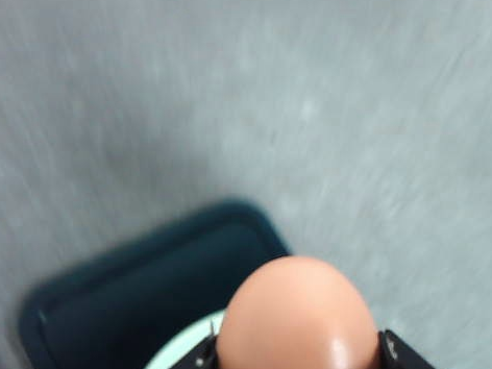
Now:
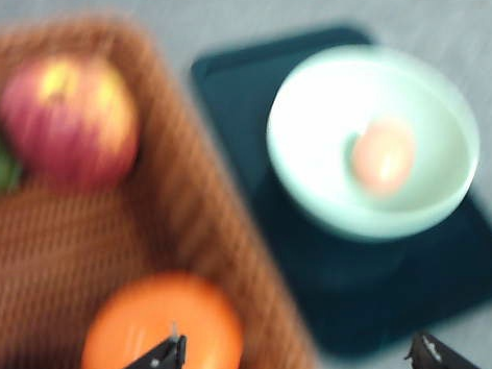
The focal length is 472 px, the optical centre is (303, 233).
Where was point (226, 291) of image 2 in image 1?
out of view
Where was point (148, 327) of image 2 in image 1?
out of view
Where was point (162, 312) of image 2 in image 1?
out of view
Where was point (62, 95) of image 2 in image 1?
out of view
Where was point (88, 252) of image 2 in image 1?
out of view
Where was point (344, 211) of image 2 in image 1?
out of view
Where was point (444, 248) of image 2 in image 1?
out of view
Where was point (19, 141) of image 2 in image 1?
out of view
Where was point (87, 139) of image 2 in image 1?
out of view
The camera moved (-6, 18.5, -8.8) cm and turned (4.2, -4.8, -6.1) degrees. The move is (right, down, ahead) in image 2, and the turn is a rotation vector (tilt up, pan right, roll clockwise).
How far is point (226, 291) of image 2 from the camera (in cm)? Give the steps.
Match in image 1: out of view, so can't triangulate
Estimated depth ≈ 26.7 cm
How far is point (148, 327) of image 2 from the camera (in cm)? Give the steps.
Match in image 1: out of view, so can't triangulate
Estimated depth ≈ 22.4 cm
